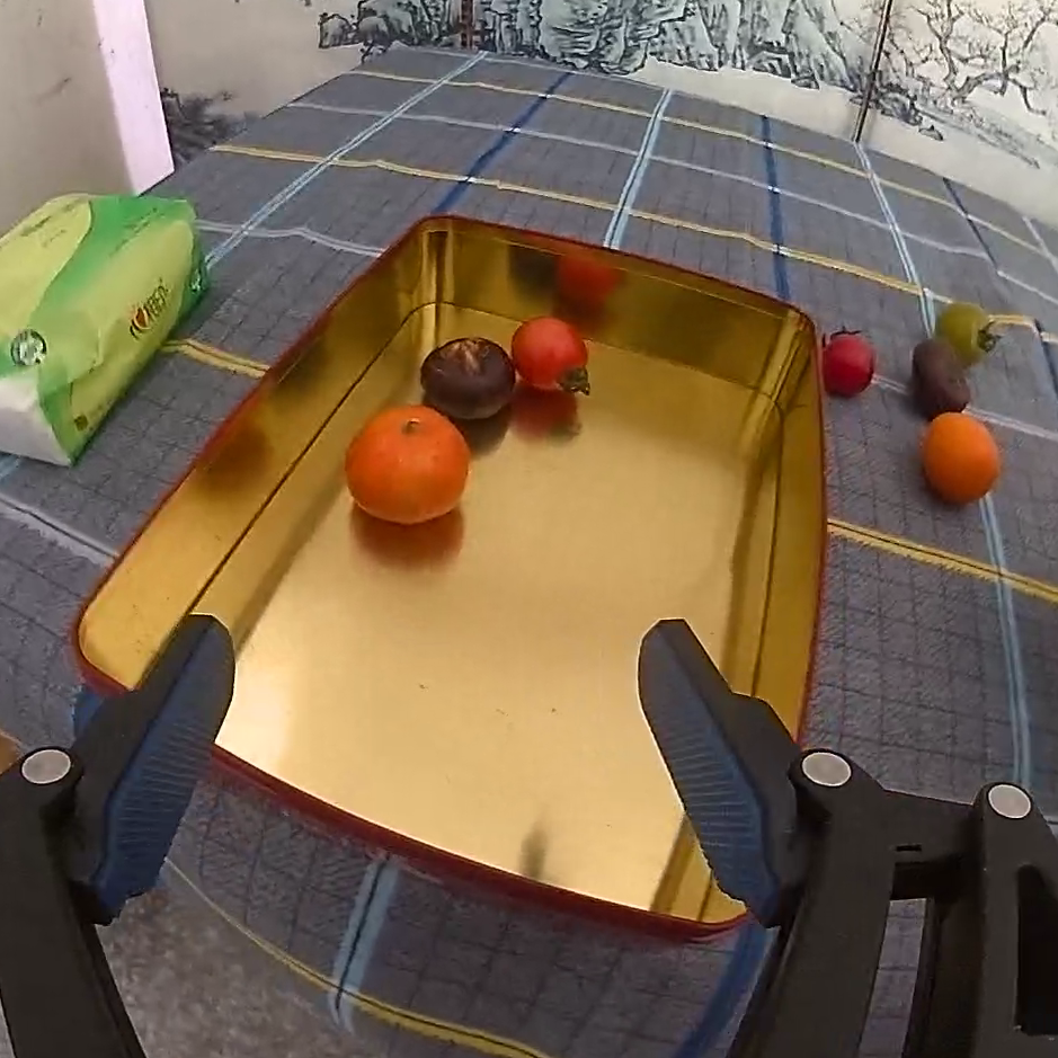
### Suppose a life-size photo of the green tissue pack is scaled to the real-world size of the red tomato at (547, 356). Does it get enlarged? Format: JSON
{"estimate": "no"}

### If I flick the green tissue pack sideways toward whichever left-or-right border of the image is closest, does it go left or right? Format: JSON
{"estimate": "left"}

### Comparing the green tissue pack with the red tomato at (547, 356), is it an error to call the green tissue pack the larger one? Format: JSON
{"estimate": "no"}

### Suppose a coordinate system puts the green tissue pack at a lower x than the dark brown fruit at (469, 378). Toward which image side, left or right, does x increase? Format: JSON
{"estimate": "right"}

